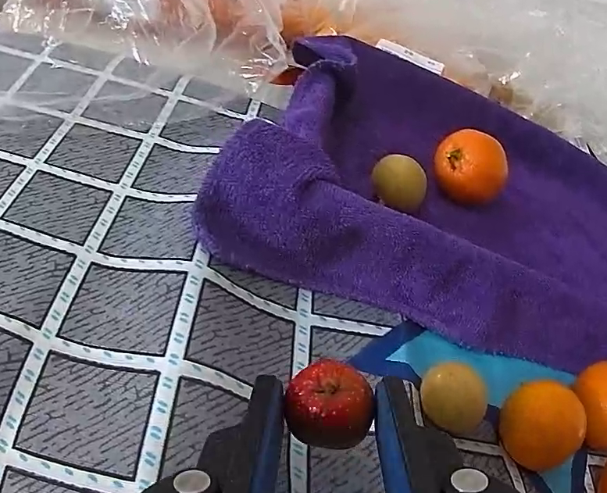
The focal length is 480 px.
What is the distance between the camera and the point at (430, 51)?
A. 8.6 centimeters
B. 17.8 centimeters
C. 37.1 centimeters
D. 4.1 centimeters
C

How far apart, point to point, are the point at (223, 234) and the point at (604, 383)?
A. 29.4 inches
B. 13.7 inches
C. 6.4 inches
C

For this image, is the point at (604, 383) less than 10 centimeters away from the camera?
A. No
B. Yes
A

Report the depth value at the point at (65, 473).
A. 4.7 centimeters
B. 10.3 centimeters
B

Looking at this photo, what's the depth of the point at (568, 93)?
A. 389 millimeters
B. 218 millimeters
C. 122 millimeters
A

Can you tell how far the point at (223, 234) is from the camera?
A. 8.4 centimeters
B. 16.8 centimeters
B

